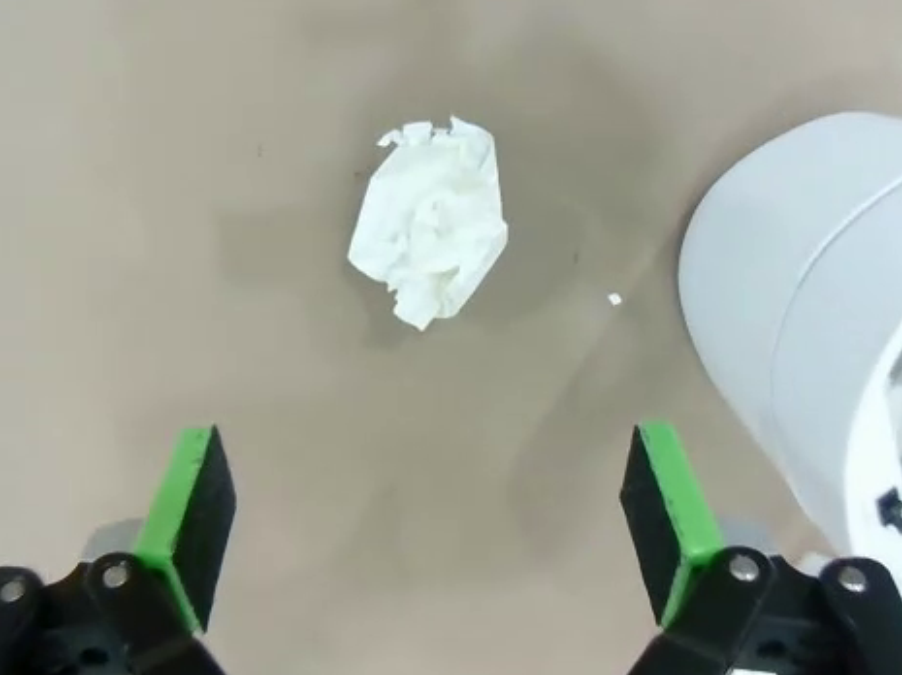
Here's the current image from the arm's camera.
Would you say the crumpled paper ball at 429,224 is wider than 0.022 m?
=> Yes
Range to the crumpled paper ball at 429,224?
=> Looks like 0.237 m.
How long is the crumpled paper ball at 429,224 from one end to the other?
=> About 0.074 m.
